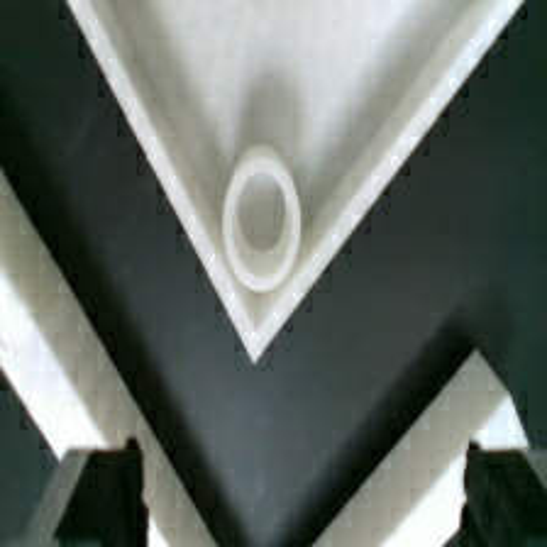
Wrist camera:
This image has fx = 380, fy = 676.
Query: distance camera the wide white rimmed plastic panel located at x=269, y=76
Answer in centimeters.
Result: 17.6 cm
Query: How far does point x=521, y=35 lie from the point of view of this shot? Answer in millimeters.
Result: 179 mm
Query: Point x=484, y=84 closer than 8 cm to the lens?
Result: No
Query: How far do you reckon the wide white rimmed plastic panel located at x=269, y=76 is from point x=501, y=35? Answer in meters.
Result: 0.108 m
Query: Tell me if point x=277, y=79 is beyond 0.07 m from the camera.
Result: Yes
